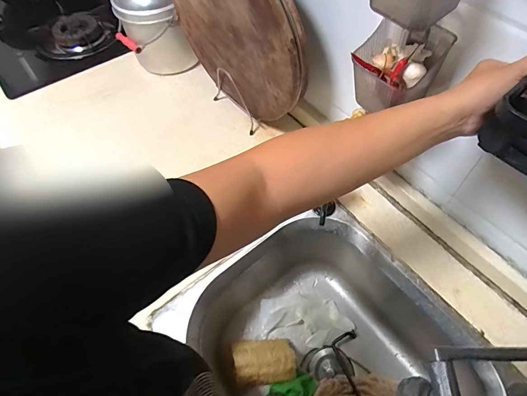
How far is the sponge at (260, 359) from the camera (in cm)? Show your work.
Edges: (232, 360), (297, 360)
Physical size ≈ 12.8 cm
Size in the image = 297 − 232 = 65 px
Focal length ≈ 350 px
Distance from the camera = focal length × physical size / size in the image = 350 × 12.8 / 65 = 68.9 cm
